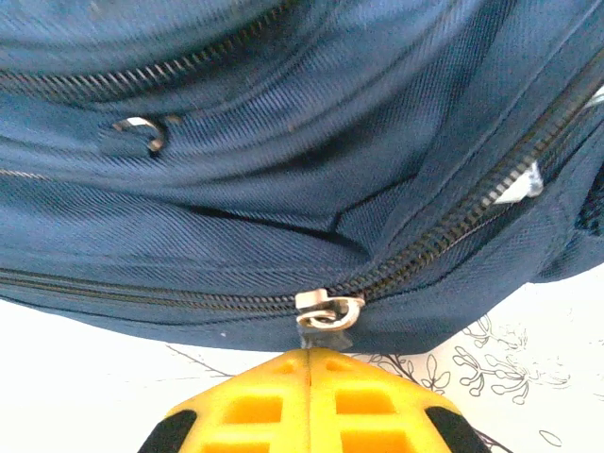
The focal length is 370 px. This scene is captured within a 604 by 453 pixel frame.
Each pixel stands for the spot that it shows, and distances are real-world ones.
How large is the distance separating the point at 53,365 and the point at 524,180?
0.511ft

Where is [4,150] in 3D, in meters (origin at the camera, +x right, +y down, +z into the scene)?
(-0.067, -0.017, 0.082)

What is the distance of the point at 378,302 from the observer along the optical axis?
87 millimetres

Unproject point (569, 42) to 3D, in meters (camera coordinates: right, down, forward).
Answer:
(0.050, -0.035, 0.069)

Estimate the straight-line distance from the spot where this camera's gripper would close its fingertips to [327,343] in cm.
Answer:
0.9

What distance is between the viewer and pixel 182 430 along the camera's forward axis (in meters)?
0.057

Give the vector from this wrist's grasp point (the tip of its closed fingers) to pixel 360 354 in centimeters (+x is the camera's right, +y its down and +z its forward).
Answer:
(1.8, 0.8, 3.1)

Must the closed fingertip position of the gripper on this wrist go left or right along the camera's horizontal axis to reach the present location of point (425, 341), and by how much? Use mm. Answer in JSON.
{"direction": "right", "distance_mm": 36}

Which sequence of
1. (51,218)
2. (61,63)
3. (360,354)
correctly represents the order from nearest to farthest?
(61,63), (51,218), (360,354)

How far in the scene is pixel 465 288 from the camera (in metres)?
0.089

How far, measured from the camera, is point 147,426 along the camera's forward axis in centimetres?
11.7

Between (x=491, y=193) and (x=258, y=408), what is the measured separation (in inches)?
2.49

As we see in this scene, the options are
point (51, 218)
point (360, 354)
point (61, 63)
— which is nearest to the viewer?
point (61, 63)

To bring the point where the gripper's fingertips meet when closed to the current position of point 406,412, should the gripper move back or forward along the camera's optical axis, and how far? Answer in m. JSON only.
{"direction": "back", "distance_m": 0.032}

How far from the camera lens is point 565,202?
0.090 metres

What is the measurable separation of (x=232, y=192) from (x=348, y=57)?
3.8 centimetres

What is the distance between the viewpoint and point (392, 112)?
0.266 feet

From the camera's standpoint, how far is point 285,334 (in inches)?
3.84

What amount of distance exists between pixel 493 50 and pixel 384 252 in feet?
0.156

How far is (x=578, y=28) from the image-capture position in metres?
0.068

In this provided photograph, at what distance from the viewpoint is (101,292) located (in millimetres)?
93

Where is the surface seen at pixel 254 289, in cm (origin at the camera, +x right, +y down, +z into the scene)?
(-1.2, 1.5, 8.5)

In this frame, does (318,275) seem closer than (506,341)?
Yes

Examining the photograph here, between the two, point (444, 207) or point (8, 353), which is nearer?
point (444, 207)

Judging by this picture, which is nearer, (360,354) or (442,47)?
(442,47)

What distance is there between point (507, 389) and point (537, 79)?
0.098 m

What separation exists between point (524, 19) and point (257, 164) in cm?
6.1
